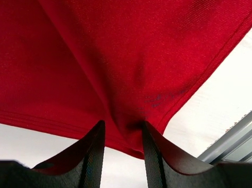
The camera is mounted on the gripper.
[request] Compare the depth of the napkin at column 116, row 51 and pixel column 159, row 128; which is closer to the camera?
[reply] The napkin at column 116, row 51 is closest.
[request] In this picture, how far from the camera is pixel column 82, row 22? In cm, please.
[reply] The camera is 10.3 cm from pixel column 82, row 22.
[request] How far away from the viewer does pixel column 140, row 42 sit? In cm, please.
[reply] The depth is 11.5 cm.
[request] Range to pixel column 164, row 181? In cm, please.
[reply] Somewhere near 6.7 cm.
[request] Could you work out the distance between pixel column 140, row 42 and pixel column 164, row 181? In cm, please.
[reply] About 7.4 cm apart.
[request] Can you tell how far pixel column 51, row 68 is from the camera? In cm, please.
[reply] Depth: 12.4 cm.
